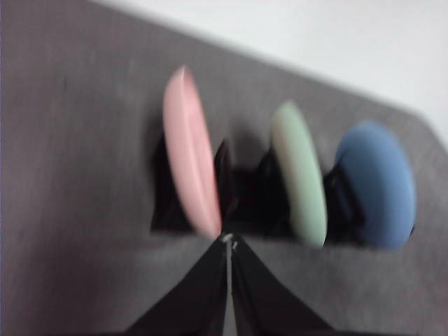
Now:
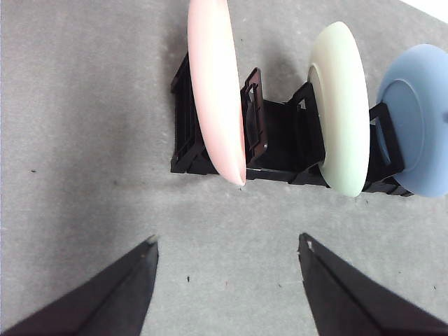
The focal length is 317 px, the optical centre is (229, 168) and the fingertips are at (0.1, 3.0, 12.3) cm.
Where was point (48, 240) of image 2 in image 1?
[33, 297]
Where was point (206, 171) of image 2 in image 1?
[184, 229]
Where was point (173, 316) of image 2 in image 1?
out of view
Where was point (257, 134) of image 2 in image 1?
[228, 192]
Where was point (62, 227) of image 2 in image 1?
[47, 284]
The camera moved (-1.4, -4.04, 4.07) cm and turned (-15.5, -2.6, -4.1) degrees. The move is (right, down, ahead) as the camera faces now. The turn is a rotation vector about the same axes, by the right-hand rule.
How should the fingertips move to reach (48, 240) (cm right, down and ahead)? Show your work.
Same point in image 1: (33, 297)
Lens distortion: small
Corrected for the turn = (33, 297) rotated by (15.5, 2.6, 4.1) degrees = (59, 191)
Parallax in y = 191 - 240 = -49 px
Pixels from centre = 191 - 168 = 23 px
Depth = (focal length * move down - pixels from centre * move ahead) / parallax = (317 * (-4.04) - 23 * 4.07) / (-49) = (-1280.68 - 93.61) / (-49) = -1374.29 / (-49) = 28.0 cm
Right of the camera ~ -15.8 cm
Down from the camera ~ 6.3 cm
Offset = (right, down, depth) - fingertips = (-15.8, 6.3, 28.0) - (0.1, 3.0, 12.3) = (-15.9, 3.3, 15.7) cm
Between the fingers? no
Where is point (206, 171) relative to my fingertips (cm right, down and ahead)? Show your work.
Same point in image 1: (184, 229)
Lens distortion: small
Corrected for the turn = (184, 229) rotated by (15.5, 2.6, 4.1) degrees = (198, 140)
Parallax in y = 140 - 171 = -31 px
Pixels from centre = 140 - 168 = -28 px
Depth = (focal length * move down - pixels from centre * move ahead) / parallax = (317 * (-4.04) - (-28) * 4.07) / (-31) = (-1280.68 - (-113.96)) / (-31) = -1166.72 / (-31) = 37.6 cm
Right of the camera = (x - centre x) * depth / focal length = (206 - 229) * 37.6 / 317 = -2.7 cm
Down from the camera = (y - centre y) * depth / focal length = (171 - 168) * 37.6 / 317 = 0.4 cm
Offset = (right, down, depth) - fingertips = (-2.7, 0.4, 37.6) - (0.1, 3.0, 12.3) = (-2.8, -2.6, 25.3) cm
Between the fingers? no
